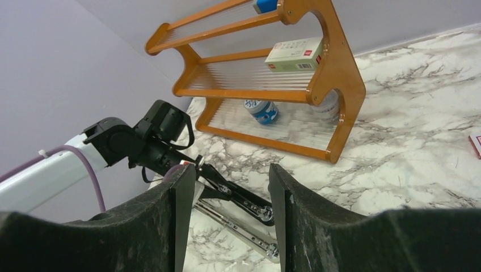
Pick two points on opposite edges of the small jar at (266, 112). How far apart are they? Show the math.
Real size ≈ 7.5 cm
Opposite edges: (249, 111), (277, 113)
Apparent size = √((277 − 249)² + (113 − 111)²) = 28 px
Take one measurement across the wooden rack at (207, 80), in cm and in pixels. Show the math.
Real size ≈ 56.6 cm
Opposite edges: (151, 37), (365, 89)
Apparent size = √((365 − 151)² + (89 − 37)²) = 220 px
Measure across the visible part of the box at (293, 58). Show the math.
Real size ≈ 5.9 cm
Opposite edges: (293, 41), (294, 71)
Apparent size = √((294 − 293)² + (71 − 41)²) = 30 px
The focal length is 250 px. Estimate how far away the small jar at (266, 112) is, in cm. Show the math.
Depth = focal length × real size ÷ apparent size = 250 × 7.5 ÷ 28 = 67.0 cm
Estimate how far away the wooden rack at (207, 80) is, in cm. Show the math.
Depth = focal length × real size ÷ apparent size = 250 × 56.6 ÷ 220 = 64.3 cm
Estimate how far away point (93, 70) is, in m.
0.791
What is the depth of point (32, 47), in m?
0.678
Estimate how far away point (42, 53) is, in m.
0.693
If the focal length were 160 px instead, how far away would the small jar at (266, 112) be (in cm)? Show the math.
Depth = focal length × real size ÷ apparent size = 160 × 7.5 ÷ 28 = 42.9 cm
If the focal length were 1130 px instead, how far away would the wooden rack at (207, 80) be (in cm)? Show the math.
Depth = focal length × real size ÷ apparent size = 1130 × 56.6 ÷ 220 = 290.7 cm
